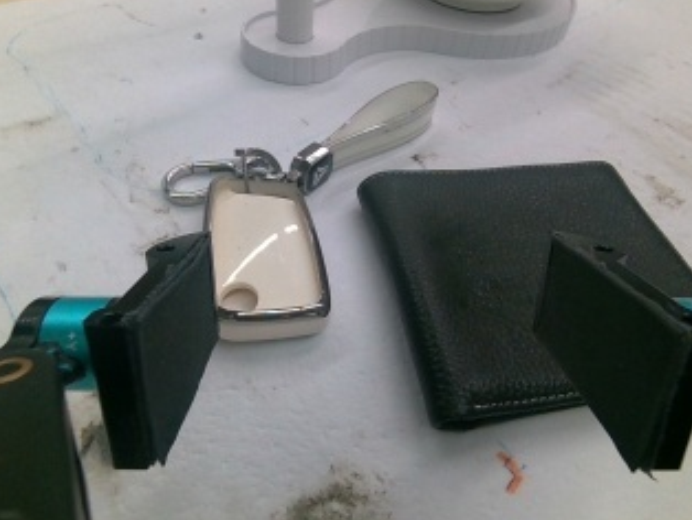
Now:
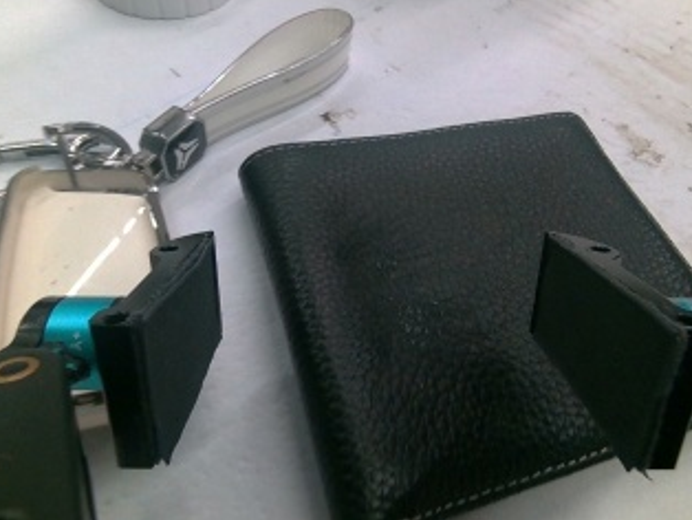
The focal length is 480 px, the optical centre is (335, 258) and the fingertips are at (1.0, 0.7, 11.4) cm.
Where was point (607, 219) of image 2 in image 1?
[631, 238]
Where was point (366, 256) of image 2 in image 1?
[450, 246]
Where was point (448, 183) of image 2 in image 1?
[509, 204]
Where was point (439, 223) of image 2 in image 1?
[503, 230]
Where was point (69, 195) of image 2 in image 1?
[244, 196]
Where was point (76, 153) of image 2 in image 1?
[244, 170]
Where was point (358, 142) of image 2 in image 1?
[444, 173]
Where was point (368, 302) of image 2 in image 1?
[452, 274]
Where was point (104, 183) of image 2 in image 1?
[266, 190]
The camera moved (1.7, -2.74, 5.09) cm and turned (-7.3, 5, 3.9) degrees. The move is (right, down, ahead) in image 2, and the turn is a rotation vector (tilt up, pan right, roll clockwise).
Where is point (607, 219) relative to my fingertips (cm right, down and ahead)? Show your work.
In image 1: (631, 238)
Lens distortion: small
With the camera's turn undone = (631, 238) rotated by (7.3, -5, -3.9) degrees = (576, 160)
Disparity in y = 160 - 219 = -59 px
Pixels from centre = 160 - 258 = -98 px
Depth = (focal length * move down - pixels from centre * move ahead) / disparity = (480 * (-2.74) - (-98) * 5.09) / (-59) = (-1315.2 - (-498.82)) / (-59) = -816.38 / (-59) = 13.8 cm
Right of the camera = (x - centre x) * depth / focal length = (607 - 335) * 13.8 / 480 = 7.8 cm
Down from the camera = (y - centre y) * depth / focal length = (219 - 258) * 13.8 / 480 = -1.1 cm
From the fingertips = (right, down, depth) - fingertips = (7.8, -1.1, 13.8) - (1.0, 0.7, 11.4) = (6.8, -1.8, 2.4) cm
Is that point where the fingertips would close? no
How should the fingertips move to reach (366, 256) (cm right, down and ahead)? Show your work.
In image 1: (450, 246)
Lens distortion: small
With the camera's turn undone = (450, 246) rotated by (7.3, -5, -3.9) degrees = (404, 179)
Disparity in y = 179 - 256 = -77 px
Pixels from centre = 179 - 258 = -79 px
Depth = (focal length * move down - pixels from centre * move ahead) / disparity = (480 * (-2.74) - (-79) * 5.09) / (-77) = (-1315.2 - (-402.11)) / (-77) = -913.09 / (-77) = 11.9 cm
Right of the camera = (x - centre x) * depth / focal length = (366 - 335) * 11.9 / 480 = 0.8 cm
Down from the camera = (y - centre y) * depth / focal length = (256 - 258) * 11.9 / 480 = 0.0 cm
From the fingertips = (right, down, depth) - fingertips = (0.8, 0.0, 11.9) - (1.0, 0.7, 11.4) = (-0.2, -0.7, 0.5) cm
Is that point where the fingertips would close? maybe
